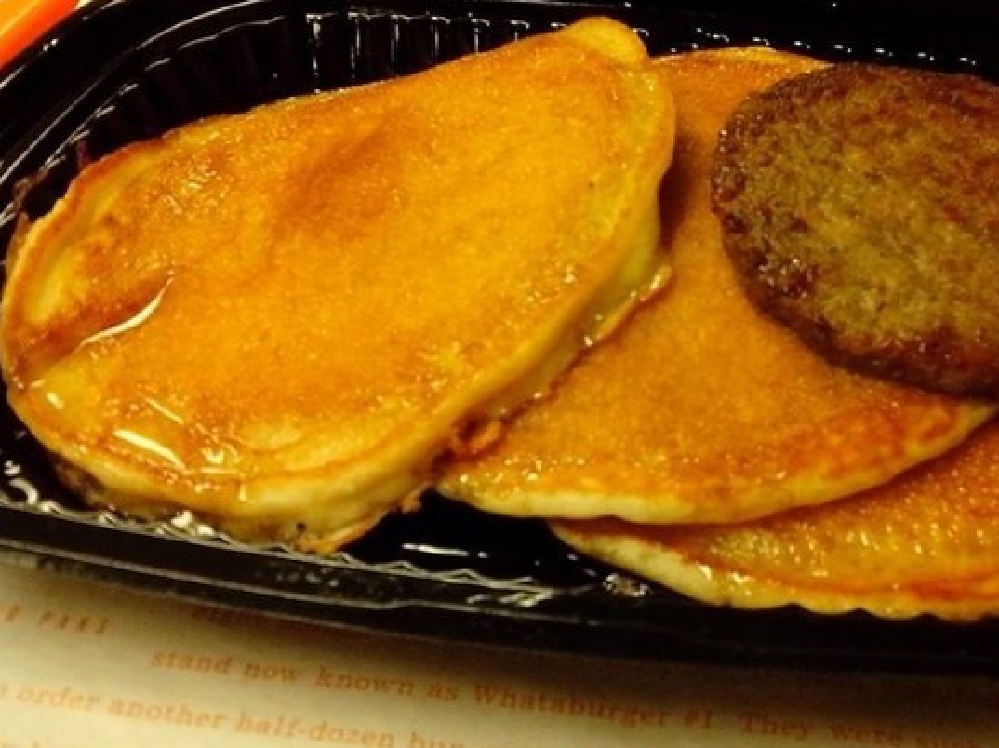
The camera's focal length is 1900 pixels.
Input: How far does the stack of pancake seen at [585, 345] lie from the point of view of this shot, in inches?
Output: Estimated at 13.4in.
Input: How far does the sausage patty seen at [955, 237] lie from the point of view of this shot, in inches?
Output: Estimated at 13.3in.
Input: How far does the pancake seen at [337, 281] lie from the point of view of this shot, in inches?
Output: Estimated at 13.2in.
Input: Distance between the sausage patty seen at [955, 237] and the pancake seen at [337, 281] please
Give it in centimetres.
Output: My estimate is 11.0cm.
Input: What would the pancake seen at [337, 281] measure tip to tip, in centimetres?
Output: Looks like 12.6cm.
